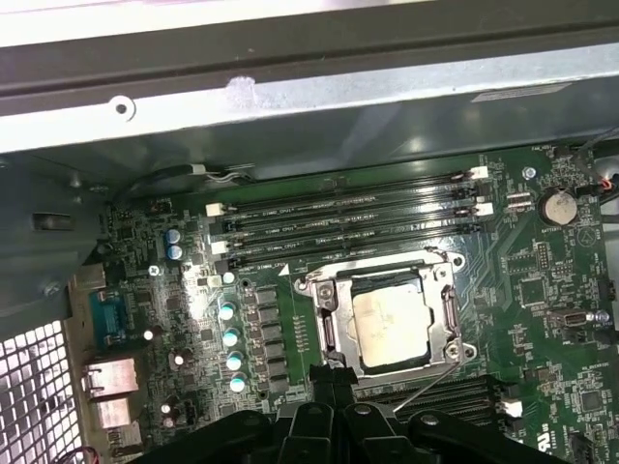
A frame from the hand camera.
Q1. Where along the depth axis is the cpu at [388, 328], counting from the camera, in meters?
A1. Its depth is about 0.221 meters.

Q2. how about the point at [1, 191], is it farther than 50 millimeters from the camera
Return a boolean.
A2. True

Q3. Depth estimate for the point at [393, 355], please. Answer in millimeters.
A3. I'd estimate 222 millimeters.

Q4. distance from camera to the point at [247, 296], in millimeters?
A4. I'd estimate 225 millimeters.

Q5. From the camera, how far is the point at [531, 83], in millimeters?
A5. Estimated at 78 millimeters.

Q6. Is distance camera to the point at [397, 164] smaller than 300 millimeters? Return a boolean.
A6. True

